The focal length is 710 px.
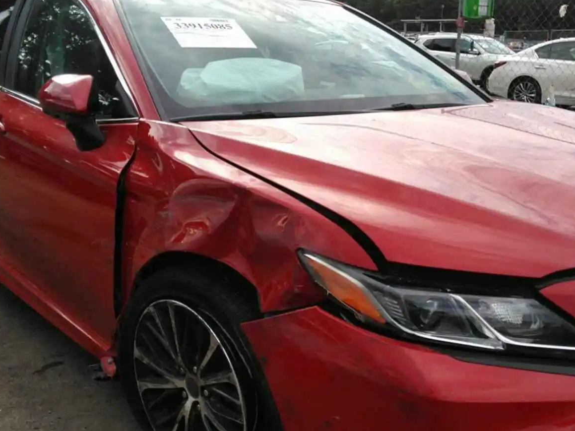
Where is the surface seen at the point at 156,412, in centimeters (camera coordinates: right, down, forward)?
(-41, 62, 229)

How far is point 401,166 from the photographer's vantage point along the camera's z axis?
180 centimetres

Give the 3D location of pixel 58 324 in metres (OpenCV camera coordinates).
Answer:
(-0.87, 0.42, 2.79)

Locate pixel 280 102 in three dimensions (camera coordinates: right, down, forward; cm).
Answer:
(-2, -38, 240)

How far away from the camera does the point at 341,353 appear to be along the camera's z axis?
4.91 feet

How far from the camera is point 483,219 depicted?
5.08ft

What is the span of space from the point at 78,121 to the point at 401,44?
1.57 metres

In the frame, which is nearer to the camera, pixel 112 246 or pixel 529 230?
pixel 529 230

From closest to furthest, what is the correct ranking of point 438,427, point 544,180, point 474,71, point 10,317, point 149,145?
point 438,427, point 544,180, point 149,145, point 10,317, point 474,71

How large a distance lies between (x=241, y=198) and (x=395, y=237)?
0.45 m

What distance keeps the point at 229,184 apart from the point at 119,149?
0.59 m

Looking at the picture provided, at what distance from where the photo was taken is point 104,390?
9.41 feet

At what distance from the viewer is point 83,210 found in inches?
95.2

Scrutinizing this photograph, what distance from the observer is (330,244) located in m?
1.56

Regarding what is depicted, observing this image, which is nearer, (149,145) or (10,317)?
(149,145)

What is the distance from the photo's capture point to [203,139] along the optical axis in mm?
2064

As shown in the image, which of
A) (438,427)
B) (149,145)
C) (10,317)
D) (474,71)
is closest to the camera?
(438,427)

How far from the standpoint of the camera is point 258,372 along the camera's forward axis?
1.78 m

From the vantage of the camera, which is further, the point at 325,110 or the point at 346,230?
the point at 325,110

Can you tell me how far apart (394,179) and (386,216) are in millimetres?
171

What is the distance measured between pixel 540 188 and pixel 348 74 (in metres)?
1.16

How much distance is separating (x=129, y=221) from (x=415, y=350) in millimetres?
1099

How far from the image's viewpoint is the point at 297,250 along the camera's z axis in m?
1.62
